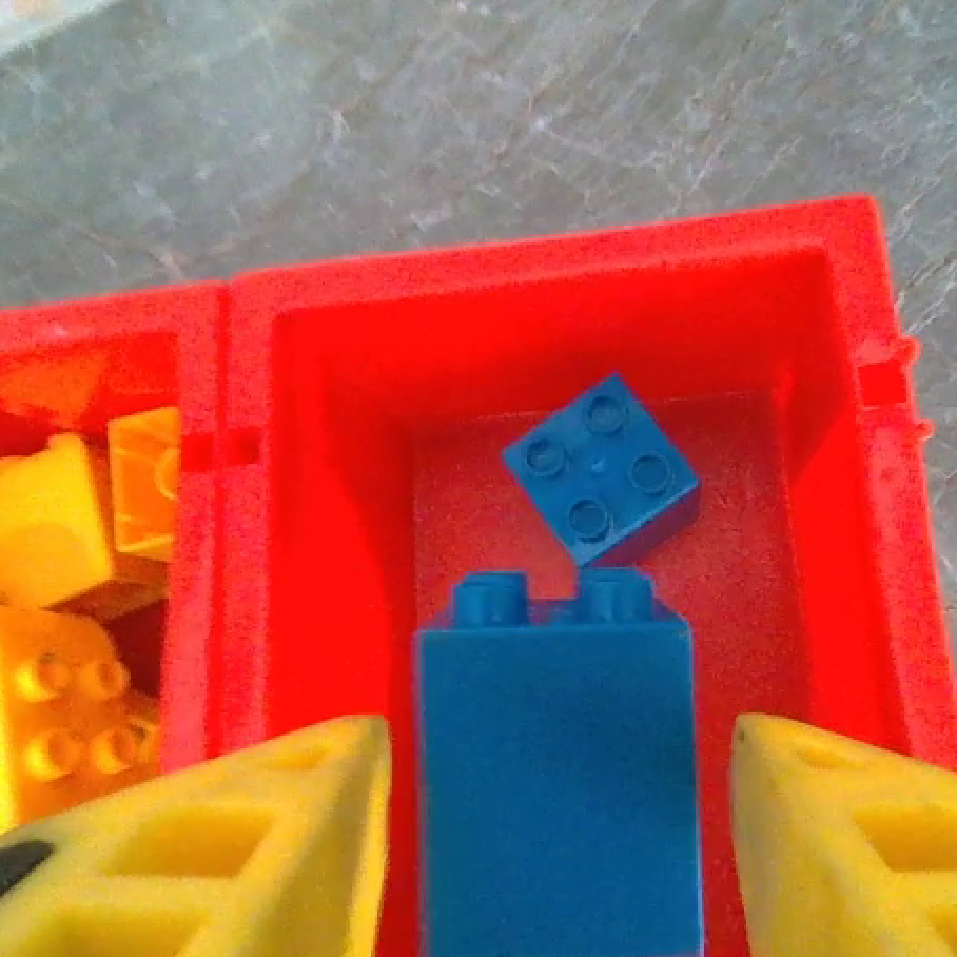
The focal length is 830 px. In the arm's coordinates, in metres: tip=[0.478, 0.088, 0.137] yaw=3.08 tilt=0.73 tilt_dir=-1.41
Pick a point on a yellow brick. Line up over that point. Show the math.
Yellow brick: pixel (34, 738)
Where the gripper would land: (564, 756)
Gap right in the picture: about -0.117 m
Gap up in the picture: about -0.004 m
Picture right, in the arm's axes = (cos(yaw), sin(yaw)) = (cos(3.08), sin(3.08)) = (-0.998, 0.062)
Picture up, in the arm's axes = (-sin(yaw), cos(yaw)) = (-0.062, -0.998)
Move = gap right * picture right + gap up * picture up = -0.117 * (-0.998, 0.062) + (-0.004) * (-0.062, -0.998) = (0.117, -0.003) m
Target = tip + move = (0.478, 0.088) + (0.117, -0.003) = (0.595, 0.085) m
Distance to move = sqrt(0.117^2 + (-0.003)^2) = 0.117 m
Lined up before moving (within 0.02 m)? 0.117 >= 0.02, so no
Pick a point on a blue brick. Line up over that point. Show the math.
Blue brick: pixel (601, 473)
Where the gripper would land: (564, 756)
Gap right in the picture: about -0.005 m, ignoring height (the point only appears right of the landing spot because of the viewpoint)
Gap up in the picture: about 0.050 m
Picture right, in the arm's axes = (cos(yaw), sin(yaw)) = (cos(3.08), sin(3.08)) = (-0.998, 0.062)
Picture up, in the arm's axes = (-sin(yaw), cos(yaw)) = (-0.062, -0.998)
Move = gap right * picture right + gap up * picture up = -0.005 * (-0.998, 0.062) + 0.050 * (-0.062, -0.998) = (0.002, -0.050) m
Target = tip + move = (0.478, 0.088) + (0.002, -0.050) = (0.480, 0.038) m
Distance to move = sqrt(0.002^2 + (-0.050)^2) = 0.050 m
Lined up before moving (within 0.02 m)? 0.050 >= 0.02, so no
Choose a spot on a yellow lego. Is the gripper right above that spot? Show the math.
Yellow lego: pixel (142, 441)
Where the gripper would land: (564, 756)
Gap right in the picture: about -0.112 m
Gap up in the picture: about 0.060 m
Picture right, in the arm's axes = (cos(yaw), sin(yaw)) = (cos(3.08), sin(3.08)) = (-0.998, 0.062)
Picture up, in the arm's axes = (-sin(yaw), cos(yaw)) = (-0.062, -0.998)
Move = gap right * picture right + gap up * picture up = -0.112 * (-0.998, 0.062) + 0.060 * (-0.062, -0.998) = (0.108, -0.067) m
Target = tip + move = (0.478, 0.088) + (0.108, -0.067) = (0.586, 0.021) m
Distance to move = sqrt(0.108^2 + (-0.067)^2) = 0.127 m
Lined up (within 0.02 m)? 0.127 >= 0.02, so no
